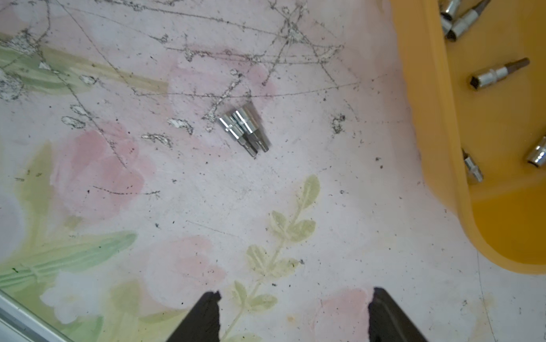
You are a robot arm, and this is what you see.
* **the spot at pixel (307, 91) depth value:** 7 inches
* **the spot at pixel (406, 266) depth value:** 8 inches
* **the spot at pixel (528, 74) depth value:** 7 inches
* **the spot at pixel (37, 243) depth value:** 9 inches
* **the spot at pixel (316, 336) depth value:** 9 inches
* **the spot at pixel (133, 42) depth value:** 7 inches
